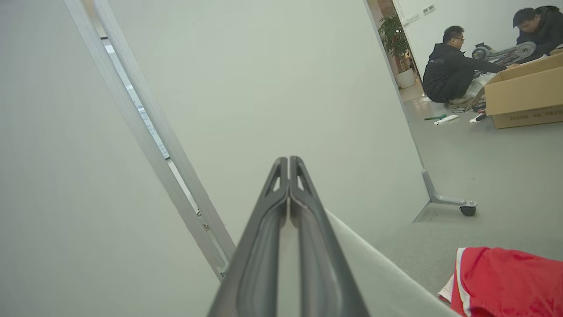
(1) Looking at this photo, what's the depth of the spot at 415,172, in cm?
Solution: ~108.3 cm.
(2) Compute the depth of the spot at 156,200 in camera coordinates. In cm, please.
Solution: ~51.9 cm.
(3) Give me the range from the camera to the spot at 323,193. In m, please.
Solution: ~0.778 m.
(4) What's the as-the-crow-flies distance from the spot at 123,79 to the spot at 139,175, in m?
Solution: ~0.225 m.
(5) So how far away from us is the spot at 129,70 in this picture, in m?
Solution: ~0.478 m.
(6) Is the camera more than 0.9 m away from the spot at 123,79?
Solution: No.
